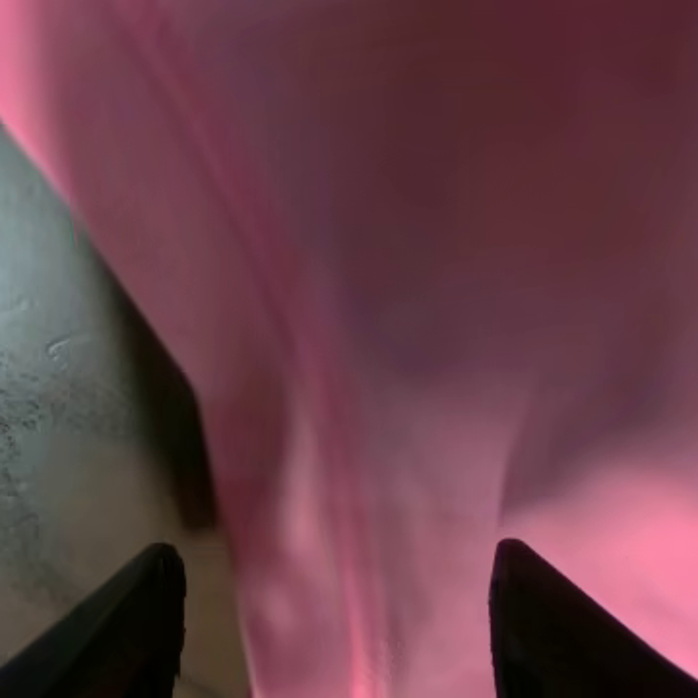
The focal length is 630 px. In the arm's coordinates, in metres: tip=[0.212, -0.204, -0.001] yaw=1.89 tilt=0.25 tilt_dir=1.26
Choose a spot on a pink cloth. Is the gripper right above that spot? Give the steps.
Pink cloth: pixel (518, 239)
Going straight down, the gripper lands at: (304, 513)
Gap right in the picture: about 0.029 m
Gap up in the picture: about 0.047 m
Picture right, in the arm's axes = (cos(yaw), sin(yaw)) = (cos(1.89), sin(1.89)) = (-0.314, 0.949)
Picture up, in the arm's axes = (-sin(yaw), cos(yaw)) = (-0.949, -0.314)
Move = gap right * picture right + gap up * picture up = 0.029 * (-0.314, 0.949) + 0.047 * (-0.949, -0.314) = (-0.054, 0.013) m
Target = tip + move = (0.212, -0.204) + (-0.054, 0.013) = (0.158, -0.191) m
Distance to move = sqrt((-0.054)^2 + 0.013^2) = 0.056 m
Lined up (within 0.02 m)? 0.056 >= 0.02, so no
